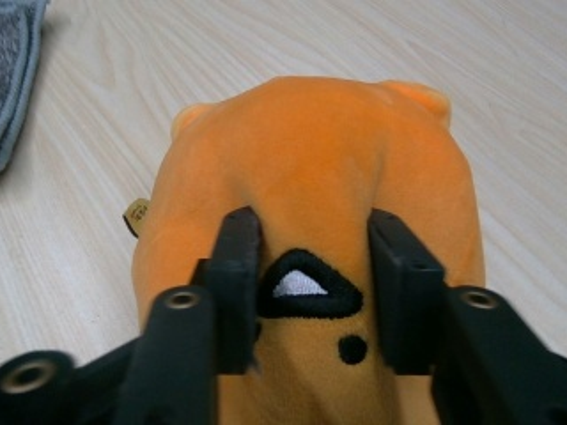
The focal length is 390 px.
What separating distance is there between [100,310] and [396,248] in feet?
0.516

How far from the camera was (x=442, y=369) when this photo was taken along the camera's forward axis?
71 millimetres

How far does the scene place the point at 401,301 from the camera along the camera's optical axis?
0.075 meters

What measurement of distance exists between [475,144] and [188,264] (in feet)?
0.666

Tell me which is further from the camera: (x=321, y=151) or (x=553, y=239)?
(x=553, y=239)

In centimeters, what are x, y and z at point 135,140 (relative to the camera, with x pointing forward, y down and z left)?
(23.1, -4.3, 9.0)

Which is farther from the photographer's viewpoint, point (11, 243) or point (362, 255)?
point (11, 243)

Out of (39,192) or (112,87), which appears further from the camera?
(112,87)

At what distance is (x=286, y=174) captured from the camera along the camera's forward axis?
0.317 ft

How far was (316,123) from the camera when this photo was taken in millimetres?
104

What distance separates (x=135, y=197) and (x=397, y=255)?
17.3cm

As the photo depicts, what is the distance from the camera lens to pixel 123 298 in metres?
0.186

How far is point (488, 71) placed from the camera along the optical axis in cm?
26.5

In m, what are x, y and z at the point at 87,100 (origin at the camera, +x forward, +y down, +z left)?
(0.245, -0.073, 0.127)

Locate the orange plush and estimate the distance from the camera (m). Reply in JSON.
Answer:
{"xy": [318, 151], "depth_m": 0.099}

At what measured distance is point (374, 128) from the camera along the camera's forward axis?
4.50 inches

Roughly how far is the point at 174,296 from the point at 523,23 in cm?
33.7

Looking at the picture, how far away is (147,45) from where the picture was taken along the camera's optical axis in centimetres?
27.0
